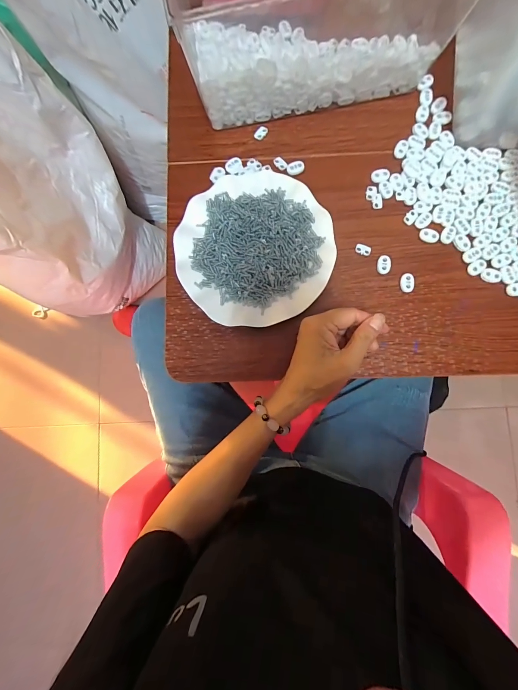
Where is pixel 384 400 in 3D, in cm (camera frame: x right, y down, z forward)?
(19.9, 8.8, 45.9)

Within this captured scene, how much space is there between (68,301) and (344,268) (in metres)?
0.572

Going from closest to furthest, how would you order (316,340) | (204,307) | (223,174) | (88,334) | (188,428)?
(316,340), (204,307), (223,174), (188,428), (88,334)

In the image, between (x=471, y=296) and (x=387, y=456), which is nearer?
(x=471, y=296)

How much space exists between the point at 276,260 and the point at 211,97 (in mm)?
202

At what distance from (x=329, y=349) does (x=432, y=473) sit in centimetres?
30.1

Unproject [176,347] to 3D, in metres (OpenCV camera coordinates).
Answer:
(-0.103, 0.003, 0.359)

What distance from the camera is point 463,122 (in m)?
0.366

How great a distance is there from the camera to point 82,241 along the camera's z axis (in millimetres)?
598

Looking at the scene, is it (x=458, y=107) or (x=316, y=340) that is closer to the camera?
(x=316, y=340)

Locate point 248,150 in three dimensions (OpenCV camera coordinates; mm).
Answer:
(-13, -256, 380)

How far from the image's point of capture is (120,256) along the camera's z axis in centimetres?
66.9

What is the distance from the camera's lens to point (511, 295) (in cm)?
34.1

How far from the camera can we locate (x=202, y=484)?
0.324 m

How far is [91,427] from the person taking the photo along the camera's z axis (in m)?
0.941

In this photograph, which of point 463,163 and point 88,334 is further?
point 88,334

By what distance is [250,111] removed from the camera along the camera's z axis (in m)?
0.366

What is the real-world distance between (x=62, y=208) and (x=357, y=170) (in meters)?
0.545

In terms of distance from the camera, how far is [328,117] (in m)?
0.390

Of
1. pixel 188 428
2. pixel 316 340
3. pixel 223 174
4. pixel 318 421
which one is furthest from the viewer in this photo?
pixel 318 421

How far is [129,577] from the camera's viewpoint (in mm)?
269

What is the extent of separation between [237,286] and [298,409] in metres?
0.158

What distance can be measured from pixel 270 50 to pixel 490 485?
1128 millimetres
